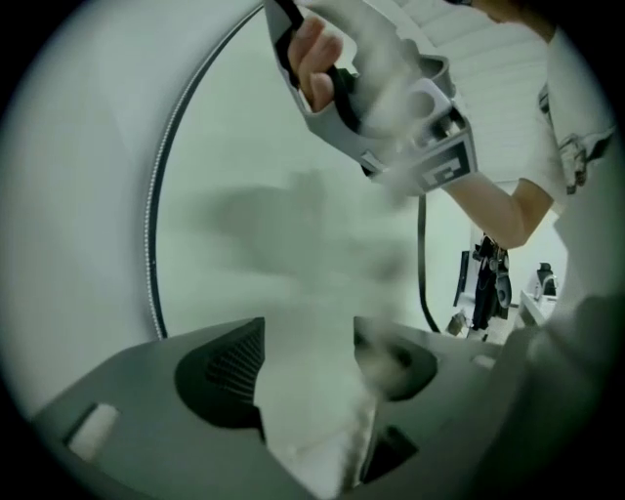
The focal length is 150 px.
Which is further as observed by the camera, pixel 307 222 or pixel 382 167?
pixel 307 222

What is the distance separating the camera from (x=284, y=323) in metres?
0.177

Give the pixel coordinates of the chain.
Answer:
[148,245]

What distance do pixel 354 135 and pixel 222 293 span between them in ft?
0.590

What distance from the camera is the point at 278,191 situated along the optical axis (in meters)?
0.169

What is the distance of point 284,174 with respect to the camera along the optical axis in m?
0.171

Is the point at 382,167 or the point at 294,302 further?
the point at 294,302

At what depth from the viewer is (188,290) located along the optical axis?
12.3cm

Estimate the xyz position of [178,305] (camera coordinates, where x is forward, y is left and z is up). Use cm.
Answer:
(11.7, 13.7, -5.8)

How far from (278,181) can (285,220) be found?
49 mm

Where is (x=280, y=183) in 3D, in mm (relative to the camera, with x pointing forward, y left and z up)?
(169, 37, 81)

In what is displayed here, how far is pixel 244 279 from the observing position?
0.501 feet

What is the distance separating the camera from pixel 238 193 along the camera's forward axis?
0.146 meters

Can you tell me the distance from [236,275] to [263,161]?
0.448 ft

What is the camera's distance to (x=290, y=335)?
7.12 inches

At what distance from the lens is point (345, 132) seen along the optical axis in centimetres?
7.1

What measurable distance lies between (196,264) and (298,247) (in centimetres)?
11.6

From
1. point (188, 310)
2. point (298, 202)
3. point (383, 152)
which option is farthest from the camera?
point (298, 202)
